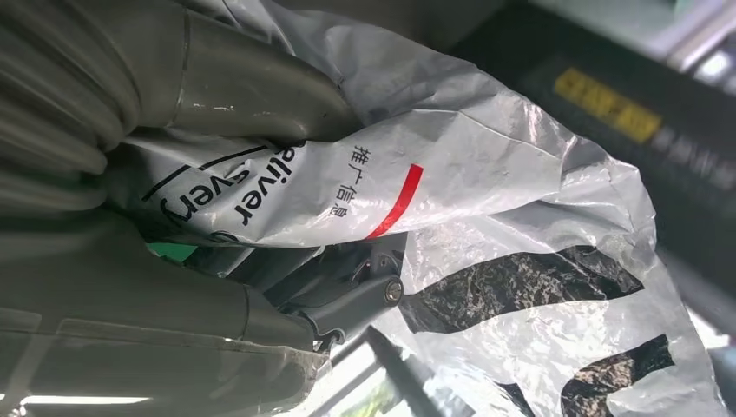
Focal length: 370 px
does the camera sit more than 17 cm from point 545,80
Yep
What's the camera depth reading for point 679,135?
Relative to the camera, point 679,135 sits at a depth of 30.7 cm.
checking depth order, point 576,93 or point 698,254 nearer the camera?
The nearer to the camera, of point 576,93 and point 698,254, is point 698,254.
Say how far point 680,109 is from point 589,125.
A straight line from point 680,109 to point 589,125 would be 7.1 cm long.
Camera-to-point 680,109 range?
Looking through the camera, point 680,109 is about 31.6 cm away.
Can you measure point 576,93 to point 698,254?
The straight-line distance between point 576,93 and point 698,254 is 17.2 cm.
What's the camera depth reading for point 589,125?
The camera depth at point 589,125 is 33.4 cm.
